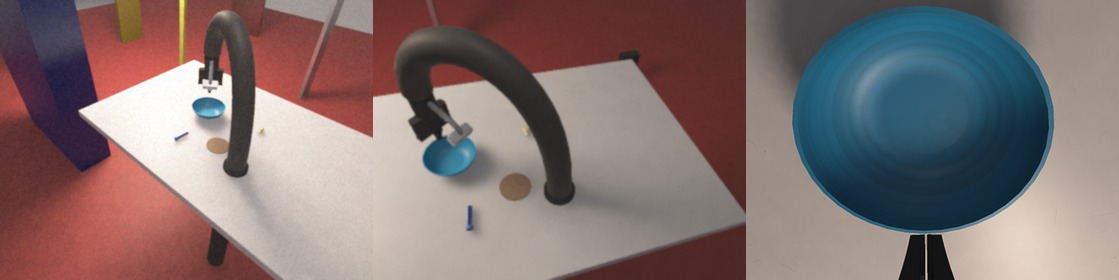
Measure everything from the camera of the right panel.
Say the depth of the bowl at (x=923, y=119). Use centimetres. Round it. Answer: 21
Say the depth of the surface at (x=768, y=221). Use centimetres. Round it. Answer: 26
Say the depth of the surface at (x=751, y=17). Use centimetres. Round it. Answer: 18
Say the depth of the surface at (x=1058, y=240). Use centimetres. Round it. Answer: 28
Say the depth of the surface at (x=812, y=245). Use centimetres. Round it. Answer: 28
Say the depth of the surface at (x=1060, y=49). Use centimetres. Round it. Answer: 19
